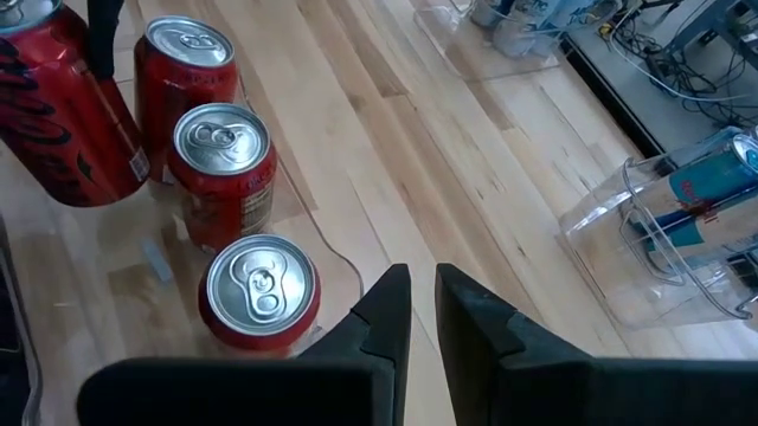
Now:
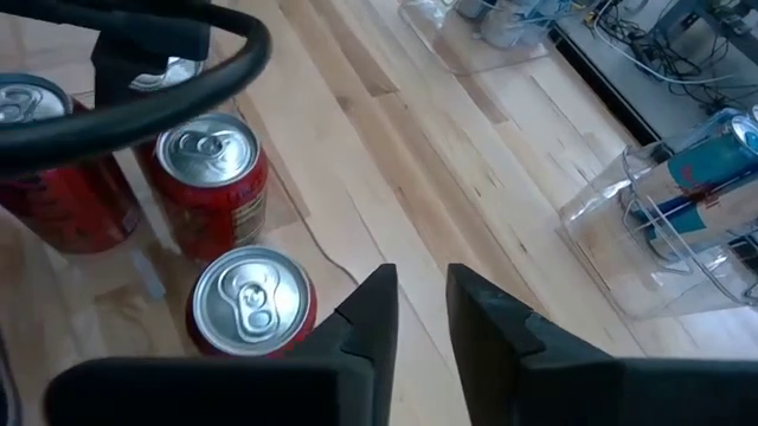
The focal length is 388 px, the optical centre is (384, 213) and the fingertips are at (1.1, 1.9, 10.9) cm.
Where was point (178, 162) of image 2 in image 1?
[192, 150]
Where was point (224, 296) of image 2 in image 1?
[235, 280]
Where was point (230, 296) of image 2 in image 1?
[240, 280]
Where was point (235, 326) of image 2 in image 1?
[245, 307]
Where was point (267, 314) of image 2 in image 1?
[274, 298]
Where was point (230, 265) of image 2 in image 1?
[241, 251]
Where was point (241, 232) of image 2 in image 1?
[248, 220]
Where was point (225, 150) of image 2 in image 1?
[237, 142]
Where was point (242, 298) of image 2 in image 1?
[251, 283]
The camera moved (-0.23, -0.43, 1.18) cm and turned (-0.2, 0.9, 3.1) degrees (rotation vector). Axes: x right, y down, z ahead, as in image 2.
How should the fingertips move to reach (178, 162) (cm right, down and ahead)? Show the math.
In image 1: (192, 150)
Lens distortion: small
Corrected for the turn = (192, 150) rotated by (0.2, -0.9, -3.1) degrees = (181, 159)
Parallax in x = 181 − 178 = 3 px, too small to triangulate
Estimated depth ≈ 20.7 cm
Right of the camera = (x − centre x) × depth ÷ focal length = (178 − 384) × 20.7 ÷ 388 = -11.0 cm
Down from the camera = (y − centre y) × depth ÷ focal length = (162 − 213) × 20.7 ÷ 388 = -2.7 cm
Offset = (right, down, depth) − fingertips = (-11.0, -2.7, 20.7) − (1.1, 1.9, 10.9) = (-12.1, -4.6, 9.8) cm
Between the fingers? no
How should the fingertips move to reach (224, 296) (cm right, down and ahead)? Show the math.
In image 1: (235, 280)
Lens distortion: small
Corrected for the turn = (235, 280) rotated by (0.2, -0.9, -3.1) degrees = (232, 287)
Parallax in y = 287 − 296 = -9 px, too small to triangulate
Estimated depth ≈ 18.2 cm
Right of the camera = (x − centre x) × depth ÷ focal length = (224 − 384) × 18.2 ÷ 388 = -7.5 cm
Down from the camera = (y − centre y) × depth ÷ focal length = (296 − 213) × 18.2 ÷ 388 = 3.9 cm
Offset = (right, down, depth) − fingertips = (-7.5, 3.9, 18.2) − (1.1, 1.9, 10.9) = (-8.6, 2.0, 7.3) cm
Between the fingers? no
